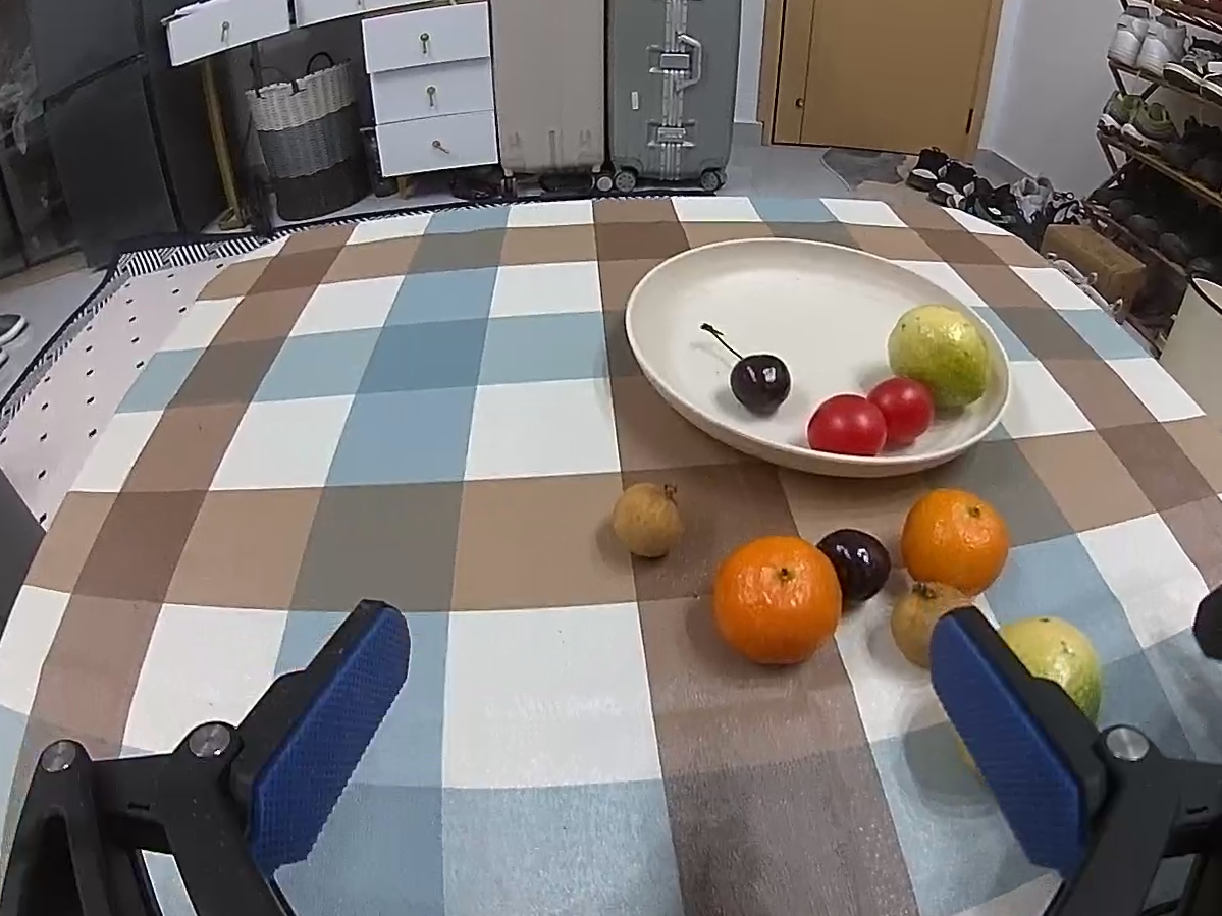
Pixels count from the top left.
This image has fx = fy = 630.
### If this photo were turned upside down, would the small brown fruit at (648, 524) show up to the right or left of the dark fruit at (858, 556)?
right

### If the arm reached for the image centre instead of the yellow-green fruit at (938, 348), which way would it need to shift to reach the yellow-green fruit at (938, 348), left or right?
right

### To slide the dark fruit at (858, 556) horizontally in the image until it touches the small brown fruit at (648, 524), which way does the dark fruit at (858, 556) move, right or left?
left

### In a list sorted by decreasing x-coordinate, would an object exactly at the image centre come after or before the white plate at (825, 308)?
after

